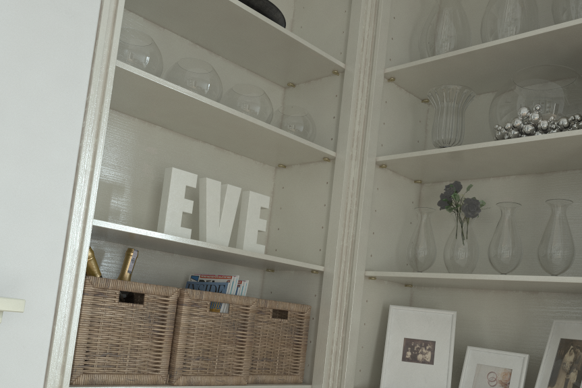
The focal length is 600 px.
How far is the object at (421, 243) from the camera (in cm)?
215.4
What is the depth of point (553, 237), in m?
1.770
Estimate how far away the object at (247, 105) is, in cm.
198.9
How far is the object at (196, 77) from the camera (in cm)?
183.4
